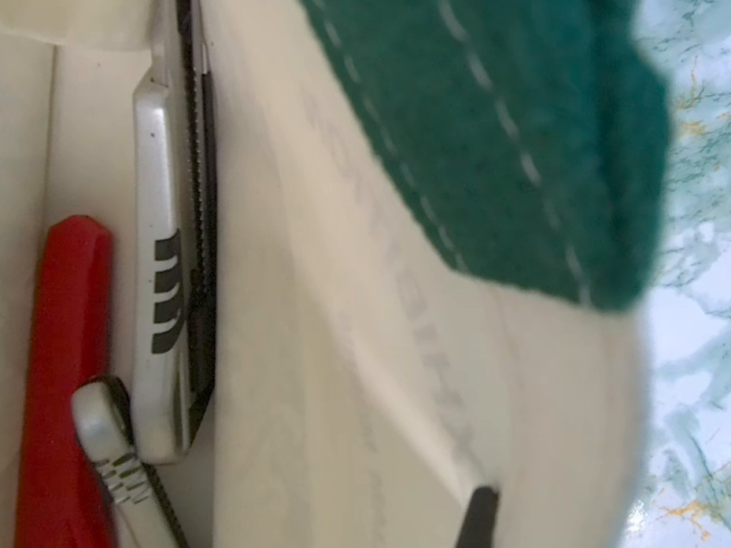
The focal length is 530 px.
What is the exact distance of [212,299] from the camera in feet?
0.662

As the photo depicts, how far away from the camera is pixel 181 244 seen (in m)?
0.184

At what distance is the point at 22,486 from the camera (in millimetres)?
227

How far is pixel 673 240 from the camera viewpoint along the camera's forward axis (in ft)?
0.689

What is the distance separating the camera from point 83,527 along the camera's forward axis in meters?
0.221

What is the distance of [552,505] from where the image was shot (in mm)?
71

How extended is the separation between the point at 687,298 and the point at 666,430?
0.057m

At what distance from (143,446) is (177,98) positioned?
10.7 centimetres

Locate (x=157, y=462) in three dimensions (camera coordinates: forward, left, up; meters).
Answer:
(0.202, 0.065, -0.057)

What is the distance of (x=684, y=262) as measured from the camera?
211mm

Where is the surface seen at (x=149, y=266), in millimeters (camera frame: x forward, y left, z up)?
(183, 64, 3)

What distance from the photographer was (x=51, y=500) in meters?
0.222

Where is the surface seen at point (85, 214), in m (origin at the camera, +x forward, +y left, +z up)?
(0.213, 0.095, 0.021)

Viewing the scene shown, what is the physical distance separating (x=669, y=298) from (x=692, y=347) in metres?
0.024

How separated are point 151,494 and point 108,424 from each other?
0.028 metres

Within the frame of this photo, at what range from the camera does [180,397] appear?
0.199 metres
